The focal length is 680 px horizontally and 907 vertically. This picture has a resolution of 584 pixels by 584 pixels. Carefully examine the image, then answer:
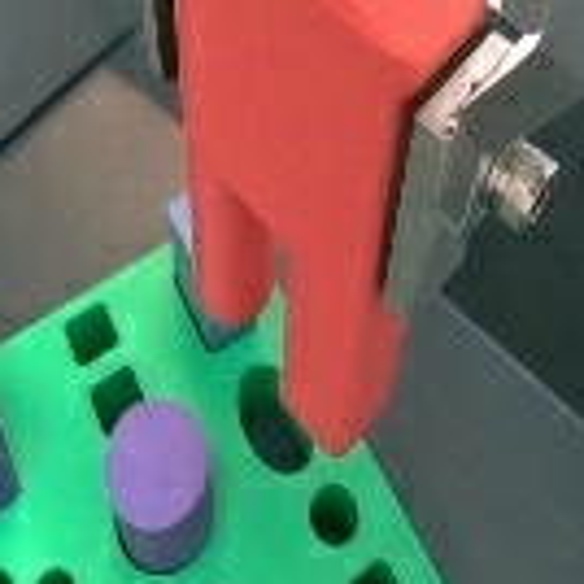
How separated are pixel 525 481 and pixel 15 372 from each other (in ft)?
1.038

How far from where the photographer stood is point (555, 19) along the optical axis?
0.092 m

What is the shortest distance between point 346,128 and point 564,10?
0.039 m

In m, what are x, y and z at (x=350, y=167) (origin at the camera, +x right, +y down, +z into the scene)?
(0.010, -0.017, 0.122)

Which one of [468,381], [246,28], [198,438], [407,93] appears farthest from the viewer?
[468,381]

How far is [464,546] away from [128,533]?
206 millimetres

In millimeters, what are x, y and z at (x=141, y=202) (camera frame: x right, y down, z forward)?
(-114, -51, 508)

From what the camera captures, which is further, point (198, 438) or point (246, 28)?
point (198, 438)

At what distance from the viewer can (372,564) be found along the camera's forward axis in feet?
1.182

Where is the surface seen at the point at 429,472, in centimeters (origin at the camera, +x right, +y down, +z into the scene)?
(8.6, 8.6, 43.4)

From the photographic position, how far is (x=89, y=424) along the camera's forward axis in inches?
14.94

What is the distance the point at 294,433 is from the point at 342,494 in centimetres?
5.8

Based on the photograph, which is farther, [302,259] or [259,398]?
[259,398]

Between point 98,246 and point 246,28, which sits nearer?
point 246,28

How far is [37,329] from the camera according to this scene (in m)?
0.402

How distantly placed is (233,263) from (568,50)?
10.2 cm

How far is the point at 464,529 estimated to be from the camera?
0.420m

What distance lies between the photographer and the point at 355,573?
355mm

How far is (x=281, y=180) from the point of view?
0.140m

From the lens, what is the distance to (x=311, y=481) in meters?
0.374

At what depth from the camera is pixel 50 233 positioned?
492mm

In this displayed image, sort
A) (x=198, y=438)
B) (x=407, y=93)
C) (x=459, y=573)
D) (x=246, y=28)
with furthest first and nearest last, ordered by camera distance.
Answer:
(x=459, y=573), (x=198, y=438), (x=246, y=28), (x=407, y=93)

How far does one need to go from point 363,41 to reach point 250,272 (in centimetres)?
8.2
